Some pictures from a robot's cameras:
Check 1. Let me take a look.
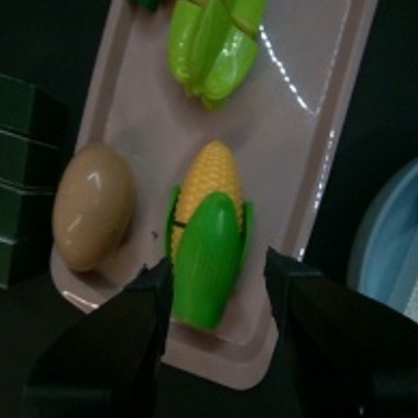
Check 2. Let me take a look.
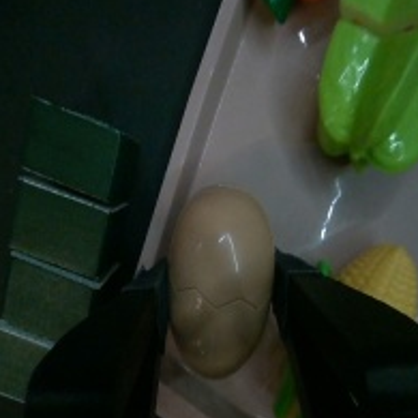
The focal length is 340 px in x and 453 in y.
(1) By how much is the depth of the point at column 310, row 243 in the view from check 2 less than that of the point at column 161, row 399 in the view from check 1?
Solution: 3.4 centimeters
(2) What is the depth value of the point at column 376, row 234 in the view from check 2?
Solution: Approx. 21.4 centimeters
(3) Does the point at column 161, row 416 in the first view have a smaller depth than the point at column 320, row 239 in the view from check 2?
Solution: No
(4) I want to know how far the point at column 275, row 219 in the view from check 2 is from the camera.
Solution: Approx. 21.5 centimeters
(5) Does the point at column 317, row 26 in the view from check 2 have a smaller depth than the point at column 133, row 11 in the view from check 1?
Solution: Yes
